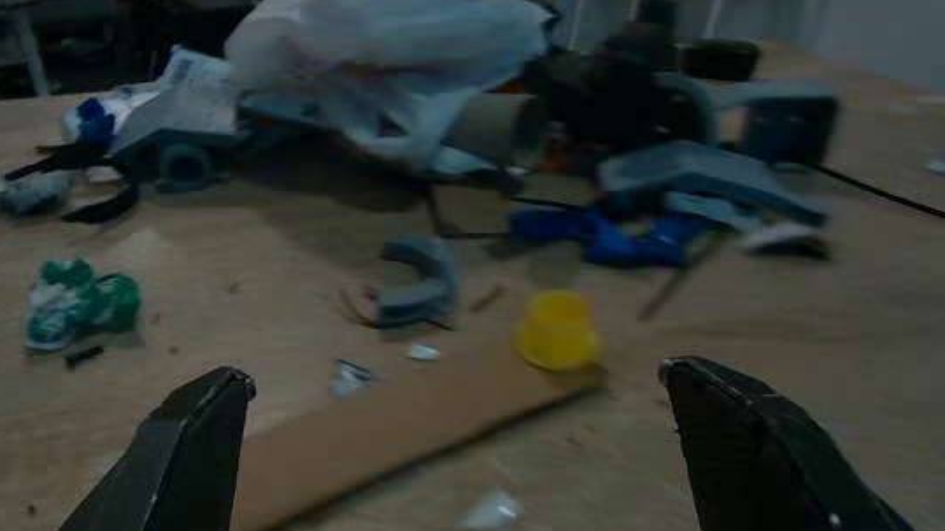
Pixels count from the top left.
- Straight-line distance, the small yellow cap to the flat cardboard strip, in inches? Digits only.
= 3.2
- Could you tell me the width of the small yellow cap, in inches? Digits only.
= 1.2
